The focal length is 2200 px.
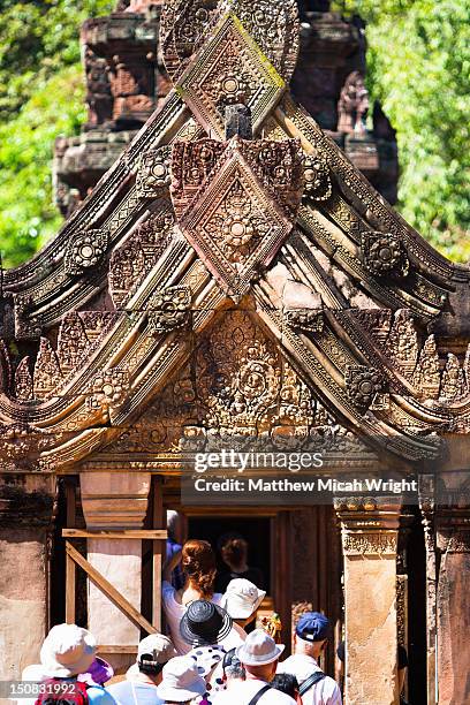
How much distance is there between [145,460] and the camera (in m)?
14.3

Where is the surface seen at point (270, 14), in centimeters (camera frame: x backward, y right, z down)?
(-1500, 24, -230)

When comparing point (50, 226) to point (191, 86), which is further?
point (50, 226)

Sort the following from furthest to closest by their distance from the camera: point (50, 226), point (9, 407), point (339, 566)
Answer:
point (50, 226)
point (339, 566)
point (9, 407)

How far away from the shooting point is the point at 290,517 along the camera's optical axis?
1778 centimetres

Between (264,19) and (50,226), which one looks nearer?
(264,19)

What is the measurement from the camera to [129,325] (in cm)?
1419

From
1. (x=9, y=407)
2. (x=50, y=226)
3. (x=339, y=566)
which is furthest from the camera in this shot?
(x=50, y=226)

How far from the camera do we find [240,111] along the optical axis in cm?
1449

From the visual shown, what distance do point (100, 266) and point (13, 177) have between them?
1612cm

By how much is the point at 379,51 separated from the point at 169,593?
18.6 metres

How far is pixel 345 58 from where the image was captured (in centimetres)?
2095

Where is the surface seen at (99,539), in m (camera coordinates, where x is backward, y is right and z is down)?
(-14.34, -0.88, 1.22)

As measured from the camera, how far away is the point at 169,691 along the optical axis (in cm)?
1118

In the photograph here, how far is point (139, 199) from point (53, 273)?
0.79 metres

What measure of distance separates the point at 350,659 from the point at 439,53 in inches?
735

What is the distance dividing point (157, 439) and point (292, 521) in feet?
12.0

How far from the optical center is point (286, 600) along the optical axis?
699 inches

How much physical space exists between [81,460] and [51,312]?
4.49 feet

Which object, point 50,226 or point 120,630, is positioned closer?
point 120,630

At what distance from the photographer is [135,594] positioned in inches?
562

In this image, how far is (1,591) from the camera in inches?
558

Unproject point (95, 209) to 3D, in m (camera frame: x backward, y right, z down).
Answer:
(-15.27, -0.97, -0.99)
